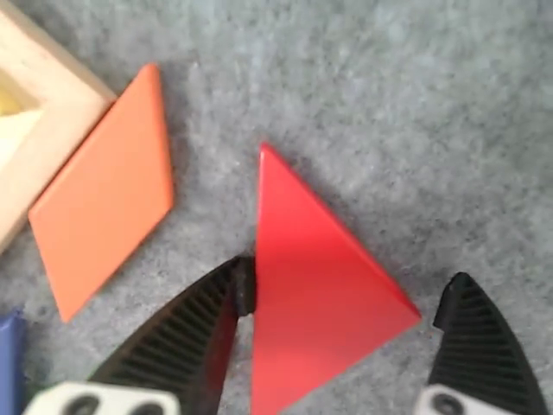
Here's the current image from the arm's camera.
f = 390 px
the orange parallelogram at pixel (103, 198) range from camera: 96 mm.
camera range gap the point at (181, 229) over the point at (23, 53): 26 mm.
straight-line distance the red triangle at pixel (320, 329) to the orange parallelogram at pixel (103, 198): 70 mm.
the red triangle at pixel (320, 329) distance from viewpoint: 115 mm.
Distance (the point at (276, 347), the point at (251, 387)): 20 mm.
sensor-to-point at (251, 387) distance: 127 mm.
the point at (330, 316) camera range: 113 mm.
